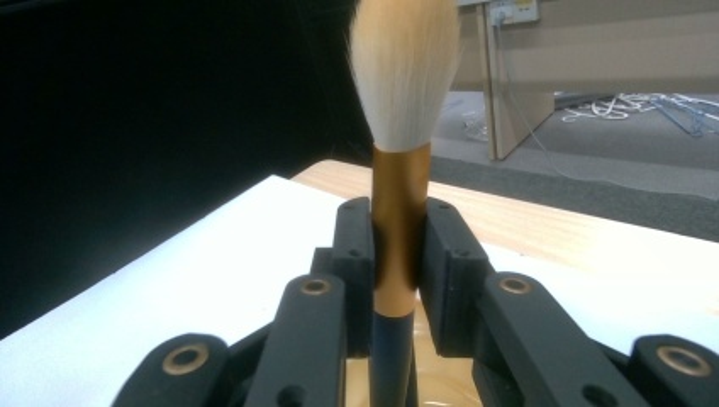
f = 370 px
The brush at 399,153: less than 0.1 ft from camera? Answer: No
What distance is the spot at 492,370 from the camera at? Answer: 0.2 ft
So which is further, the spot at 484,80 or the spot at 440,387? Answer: The spot at 484,80
